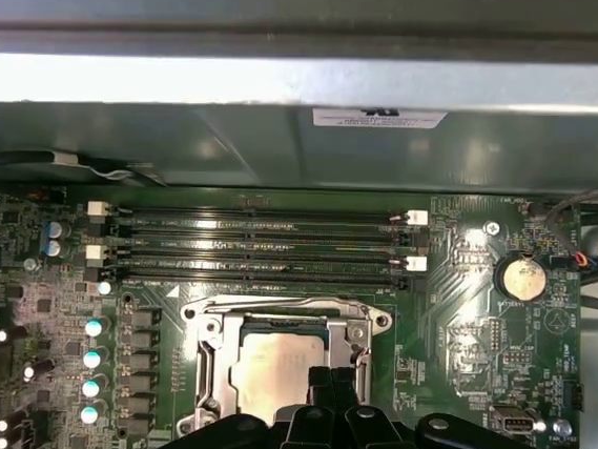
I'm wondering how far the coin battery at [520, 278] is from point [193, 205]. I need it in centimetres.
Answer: 16.1
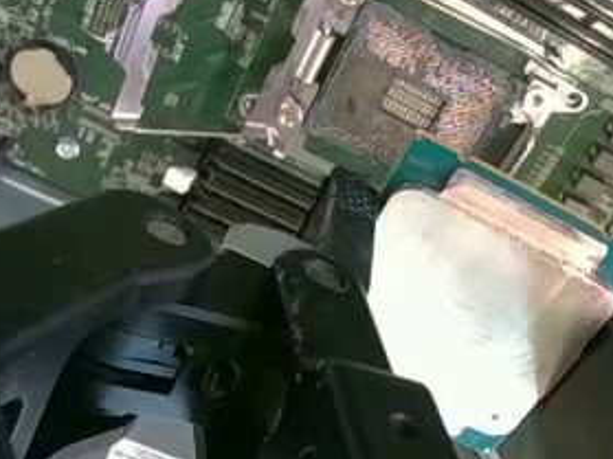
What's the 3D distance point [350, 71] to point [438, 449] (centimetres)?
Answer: 22.5
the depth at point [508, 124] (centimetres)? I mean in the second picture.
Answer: 29.7
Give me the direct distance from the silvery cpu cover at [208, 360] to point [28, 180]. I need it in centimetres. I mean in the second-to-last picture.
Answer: 12.4
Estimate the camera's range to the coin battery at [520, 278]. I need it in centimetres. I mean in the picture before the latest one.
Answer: 19.4
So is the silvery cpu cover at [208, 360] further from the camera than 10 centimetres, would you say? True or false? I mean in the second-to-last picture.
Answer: true
